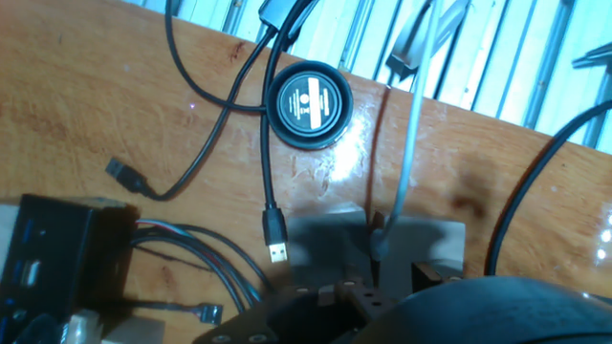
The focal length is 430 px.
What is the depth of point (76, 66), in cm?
32.2
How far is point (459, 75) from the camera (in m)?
0.32
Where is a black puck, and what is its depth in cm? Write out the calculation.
Position in the image: (309, 94)
Edge pixels: (304, 148), (314, 62)
Size in the image = sqrt((314 - 304)^2 + (148 - 62)^2) = 87 px
True size: about 5.9 cm
Distance = focal length * true size / size in the image = 430 * 5.9 / 87 = 29.2 cm
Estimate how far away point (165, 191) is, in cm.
31.7
